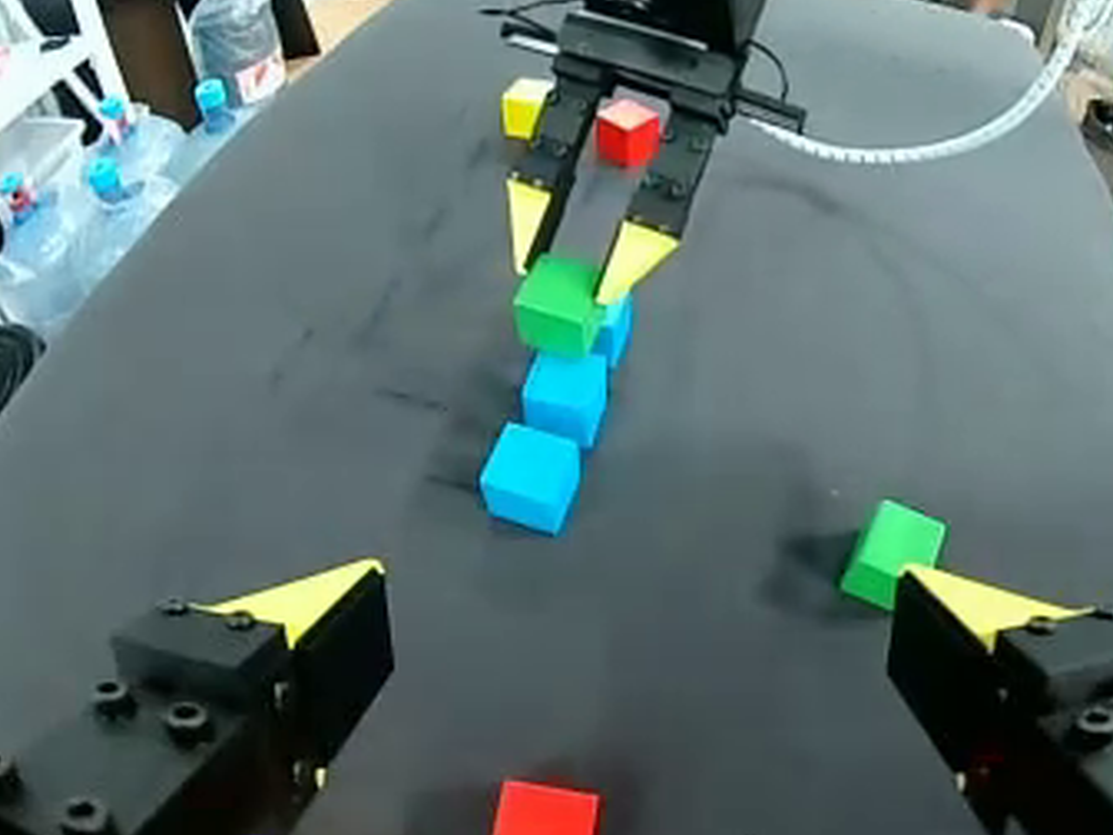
1. Compare the green cube at 905,538 with the red cube at 544,826: which one is closer to the camera?
a) the red cube b) the green cube
a
2. Before the grasp: does the blue cube at 528,478 fit within a 2 cm grip aperture?
a) No b) Yes
a
